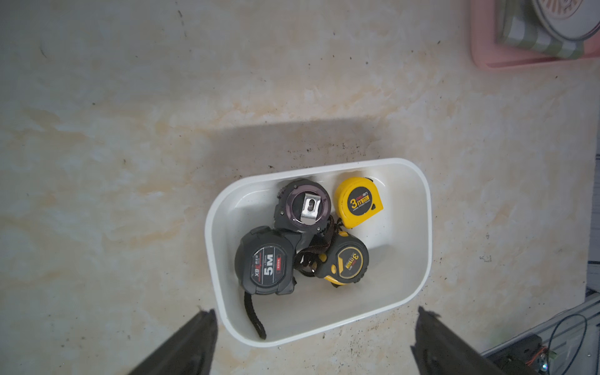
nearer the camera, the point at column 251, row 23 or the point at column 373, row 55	point at column 251, row 23
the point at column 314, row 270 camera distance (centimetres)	24.7
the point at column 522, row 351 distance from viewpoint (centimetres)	40.6
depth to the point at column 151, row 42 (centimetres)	20.9
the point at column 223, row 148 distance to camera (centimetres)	23.9
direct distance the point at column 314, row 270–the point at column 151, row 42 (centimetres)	28.1
